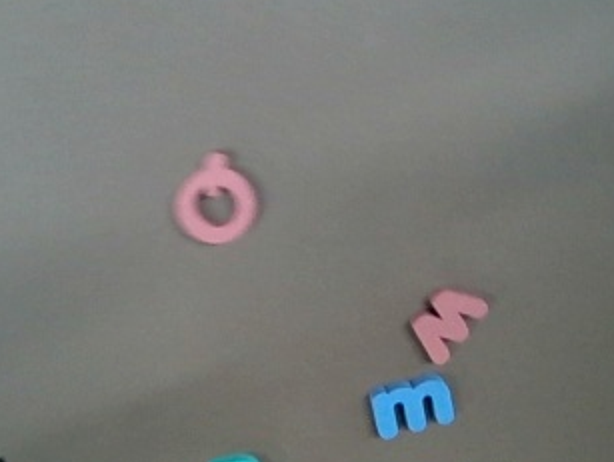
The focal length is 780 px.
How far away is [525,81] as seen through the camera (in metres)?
0.338

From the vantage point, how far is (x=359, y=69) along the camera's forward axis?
1.075 ft

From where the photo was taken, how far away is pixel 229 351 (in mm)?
352

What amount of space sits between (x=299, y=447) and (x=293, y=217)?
0.111 metres

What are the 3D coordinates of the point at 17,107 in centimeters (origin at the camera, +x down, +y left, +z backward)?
(-5.1, 12.0, -31.4)

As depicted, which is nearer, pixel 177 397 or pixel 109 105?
pixel 109 105

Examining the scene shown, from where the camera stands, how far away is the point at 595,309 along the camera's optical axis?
14.53 inches

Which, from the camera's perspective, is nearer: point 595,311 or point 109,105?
point 109,105

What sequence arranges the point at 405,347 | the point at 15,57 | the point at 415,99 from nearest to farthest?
the point at 15,57, the point at 415,99, the point at 405,347

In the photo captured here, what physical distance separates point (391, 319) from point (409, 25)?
131 mm

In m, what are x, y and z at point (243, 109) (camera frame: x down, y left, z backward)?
(-0.052, 0.027, -0.326)

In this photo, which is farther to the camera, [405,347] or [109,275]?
[405,347]

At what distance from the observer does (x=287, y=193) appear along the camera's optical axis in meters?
0.337

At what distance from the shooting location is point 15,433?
349 millimetres

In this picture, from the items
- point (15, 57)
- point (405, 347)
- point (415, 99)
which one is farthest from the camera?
point (405, 347)

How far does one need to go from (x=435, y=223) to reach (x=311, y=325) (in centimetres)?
7.2

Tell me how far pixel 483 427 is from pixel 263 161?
16.8cm

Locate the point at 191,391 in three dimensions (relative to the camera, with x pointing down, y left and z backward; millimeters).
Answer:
(73, 53, -354)

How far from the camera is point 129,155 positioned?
1.066ft

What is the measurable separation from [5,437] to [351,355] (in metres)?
0.161

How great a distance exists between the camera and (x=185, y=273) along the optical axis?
1.116ft

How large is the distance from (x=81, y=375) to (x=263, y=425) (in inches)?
3.40

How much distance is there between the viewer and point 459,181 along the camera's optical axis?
34.5 centimetres
